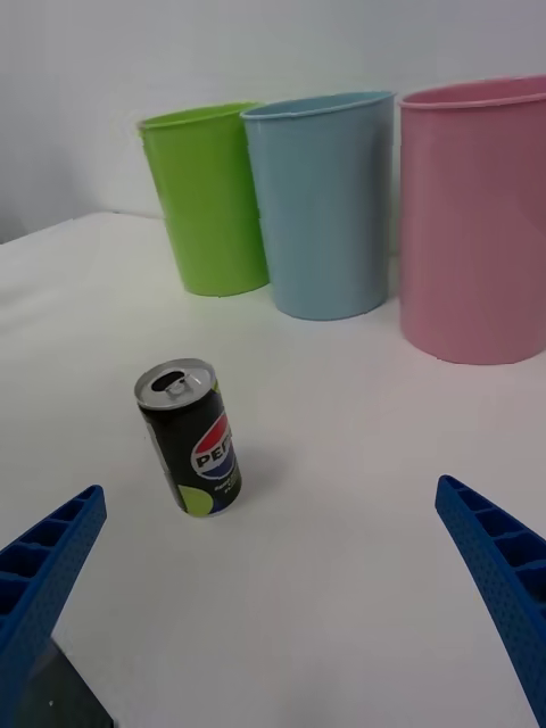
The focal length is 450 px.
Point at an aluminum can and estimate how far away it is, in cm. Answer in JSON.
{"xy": [190, 438], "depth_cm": 27.9}
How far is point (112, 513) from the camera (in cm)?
33.3
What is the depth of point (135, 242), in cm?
89.4
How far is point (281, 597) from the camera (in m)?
0.264
